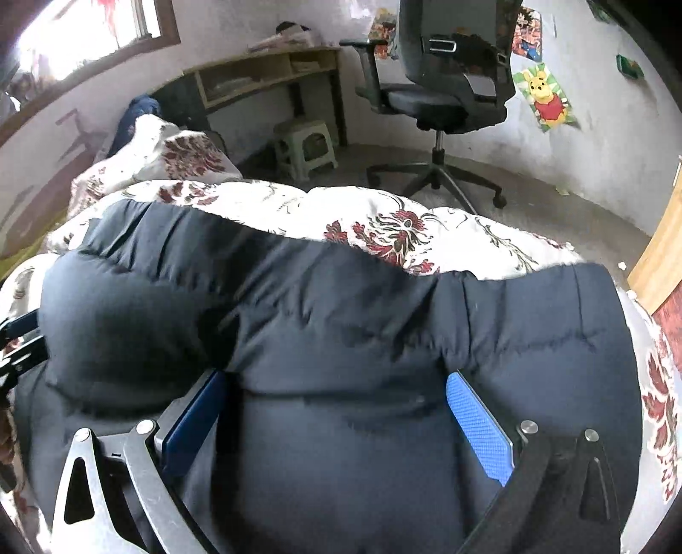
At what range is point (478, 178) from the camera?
0.915m

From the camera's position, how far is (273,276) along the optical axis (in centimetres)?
14.3

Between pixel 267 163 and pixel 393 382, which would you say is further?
pixel 267 163

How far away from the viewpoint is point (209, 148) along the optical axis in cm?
47.8

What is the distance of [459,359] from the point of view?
0.396ft

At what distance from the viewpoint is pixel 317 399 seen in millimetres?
114

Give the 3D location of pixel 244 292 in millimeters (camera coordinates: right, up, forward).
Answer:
(-51, 2, 140)

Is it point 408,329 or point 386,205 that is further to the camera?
point 386,205

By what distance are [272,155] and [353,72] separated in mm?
726

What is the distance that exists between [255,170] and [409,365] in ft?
4.821

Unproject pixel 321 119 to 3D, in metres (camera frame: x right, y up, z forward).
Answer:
(-0.081, 0.940, 1.169)

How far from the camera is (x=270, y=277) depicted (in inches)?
5.62

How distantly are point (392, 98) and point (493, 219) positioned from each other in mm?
665

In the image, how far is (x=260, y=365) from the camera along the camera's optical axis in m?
0.124

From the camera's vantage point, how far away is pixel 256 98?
1.131 meters

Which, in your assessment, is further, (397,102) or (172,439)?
(397,102)

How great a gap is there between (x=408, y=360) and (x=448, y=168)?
1.020 metres

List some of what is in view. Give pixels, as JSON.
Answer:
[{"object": "gathered hem", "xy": [511, 289]}]
